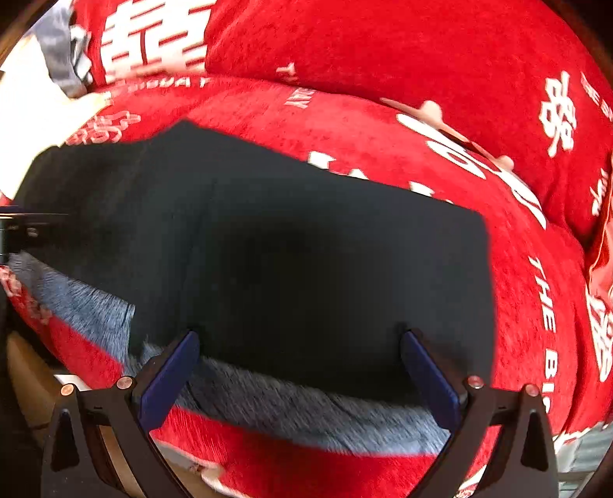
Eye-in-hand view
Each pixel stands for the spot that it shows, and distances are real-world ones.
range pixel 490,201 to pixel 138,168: 402 mm
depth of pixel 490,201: 253 mm
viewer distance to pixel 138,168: 155 mm
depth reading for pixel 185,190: 147 mm
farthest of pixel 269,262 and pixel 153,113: pixel 153,113
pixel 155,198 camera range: 141 mm
